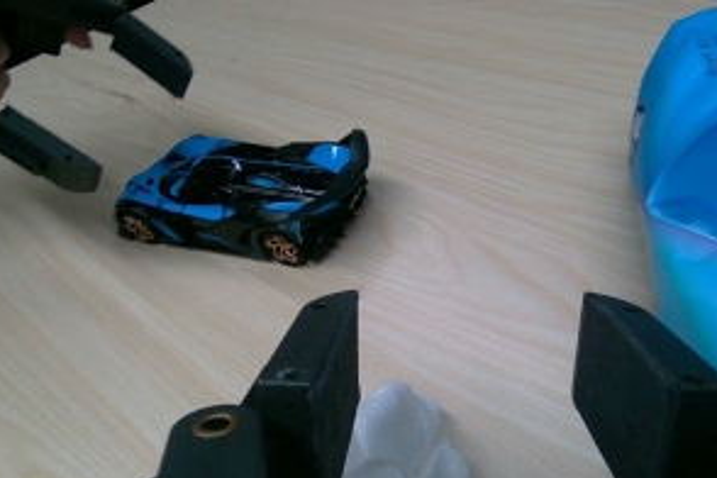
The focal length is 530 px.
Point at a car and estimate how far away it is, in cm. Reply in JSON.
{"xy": [240, 198], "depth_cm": 25.5}
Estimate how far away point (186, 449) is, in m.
0.063
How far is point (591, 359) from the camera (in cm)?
9.4
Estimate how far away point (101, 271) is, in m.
0.275
